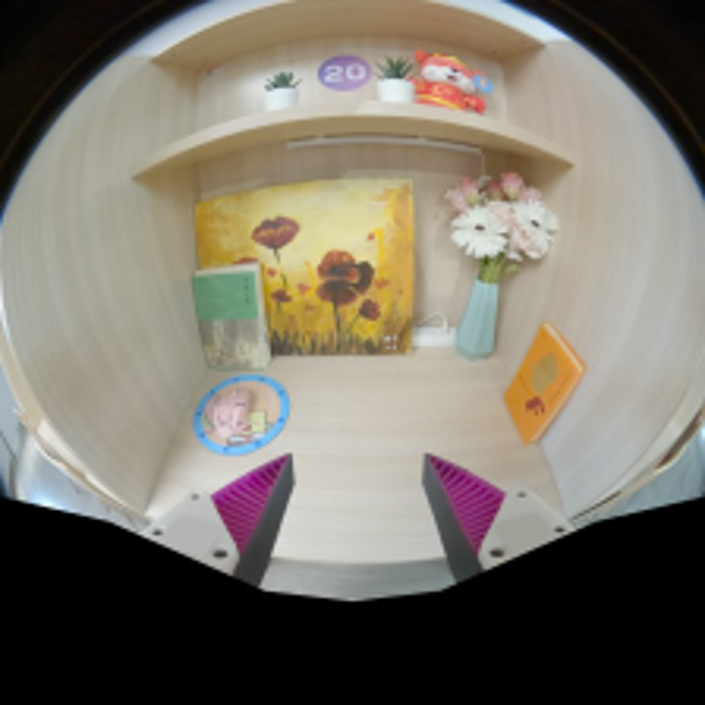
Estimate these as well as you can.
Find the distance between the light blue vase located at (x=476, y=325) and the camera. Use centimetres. 55.4cm
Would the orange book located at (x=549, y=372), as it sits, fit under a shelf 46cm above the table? Yes
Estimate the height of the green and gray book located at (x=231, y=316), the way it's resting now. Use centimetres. 22.8cm
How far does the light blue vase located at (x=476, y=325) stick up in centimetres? 18.9cm
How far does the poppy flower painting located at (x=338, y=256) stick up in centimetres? 37.9cm
